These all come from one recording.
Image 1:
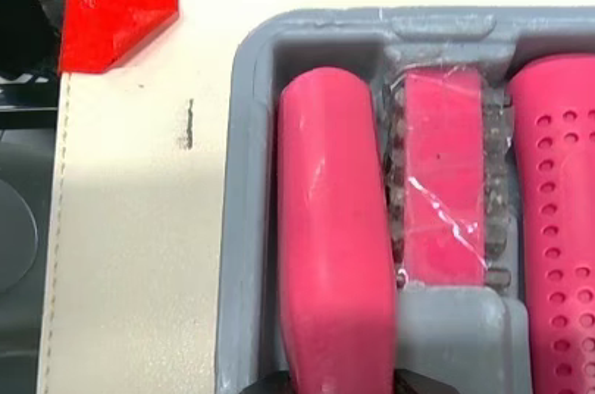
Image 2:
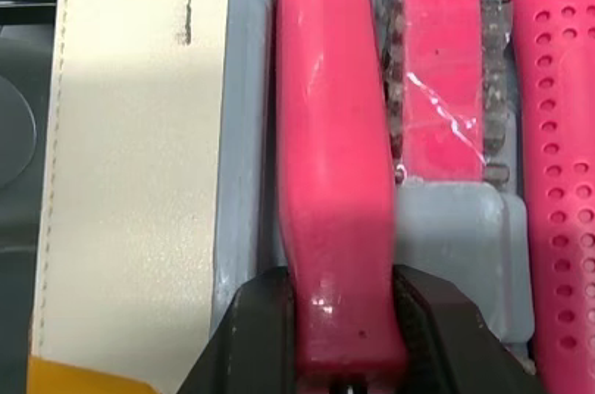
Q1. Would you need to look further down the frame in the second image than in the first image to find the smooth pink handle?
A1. no

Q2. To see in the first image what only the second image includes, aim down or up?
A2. down

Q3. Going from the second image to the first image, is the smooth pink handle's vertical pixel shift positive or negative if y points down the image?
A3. positive

